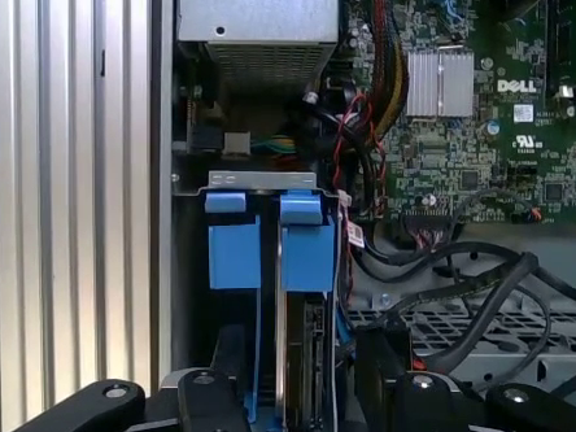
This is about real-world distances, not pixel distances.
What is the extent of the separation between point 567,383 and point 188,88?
0.772 ft

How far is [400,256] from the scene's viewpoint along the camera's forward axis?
34.8 centimetres

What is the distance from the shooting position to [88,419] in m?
0.09

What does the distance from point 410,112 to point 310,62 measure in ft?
0.43

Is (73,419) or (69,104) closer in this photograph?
(73,419)

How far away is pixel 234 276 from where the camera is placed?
0.693 feet

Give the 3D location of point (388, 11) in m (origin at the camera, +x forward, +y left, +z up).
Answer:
(0.272, -0.054, 0.110)

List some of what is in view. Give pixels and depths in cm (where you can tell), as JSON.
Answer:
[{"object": "disk", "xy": [302, 319], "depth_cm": 21.5}, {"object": "perforated grey cage", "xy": [456, 327]}]

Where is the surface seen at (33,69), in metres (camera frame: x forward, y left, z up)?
(0.349, 0.181, 0.104)

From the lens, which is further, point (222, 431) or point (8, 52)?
point (8, 52)

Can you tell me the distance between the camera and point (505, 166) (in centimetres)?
35.2

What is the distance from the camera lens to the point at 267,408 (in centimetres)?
24.2

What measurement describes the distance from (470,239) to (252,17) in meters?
0.24

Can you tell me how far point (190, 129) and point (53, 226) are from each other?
19.5 centimetres

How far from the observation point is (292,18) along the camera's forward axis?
0.20m

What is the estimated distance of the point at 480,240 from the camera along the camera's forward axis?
365mm

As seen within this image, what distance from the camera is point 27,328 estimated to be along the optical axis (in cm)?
36.3

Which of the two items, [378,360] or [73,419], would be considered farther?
[378,360]
